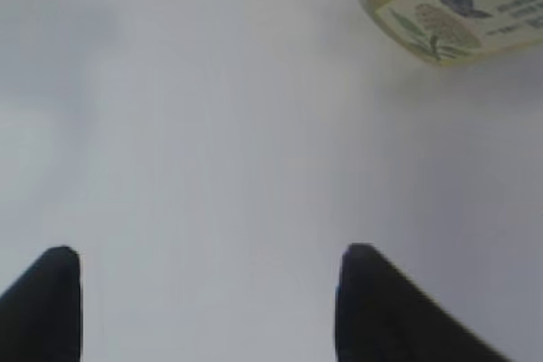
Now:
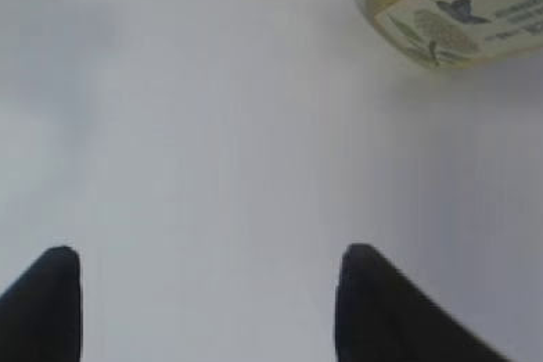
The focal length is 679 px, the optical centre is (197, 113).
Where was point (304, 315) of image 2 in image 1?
[304, 310]
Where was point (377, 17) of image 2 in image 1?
[378, 11]
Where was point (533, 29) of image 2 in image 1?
[536, 23]
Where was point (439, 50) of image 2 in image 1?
[441, 45]
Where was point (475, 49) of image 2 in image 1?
[477, 43]
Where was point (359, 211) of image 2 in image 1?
[360, 206]
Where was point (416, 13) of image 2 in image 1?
[417, 7]
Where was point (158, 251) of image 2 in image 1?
[159, 247]
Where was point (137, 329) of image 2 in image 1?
[138, 325]
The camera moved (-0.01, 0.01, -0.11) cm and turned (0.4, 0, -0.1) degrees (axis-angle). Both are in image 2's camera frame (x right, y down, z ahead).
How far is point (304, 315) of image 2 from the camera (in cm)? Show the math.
Match in image 1: (304, 310)
Lens distortion: small
With the camera's turn undone = (304, 310) rotated by (-0.4, 0, 0.1) degrees = (304, 315)
Shift in x = 304 - 304 = 0 px, too small to triangulate
Depth by eye ≈ 31.0 cm
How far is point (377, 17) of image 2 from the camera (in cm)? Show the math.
Match in image 1: (378, 11)
Lens distortion: small
With the camera's turn undone = (378, 11) rotated by (-0.4, 0, 0.1) degrees = (378, 16)
Shift in x = 378 - 377 = 1 px, too small to triangulate
Depth by eye ≈ 30.9 cm
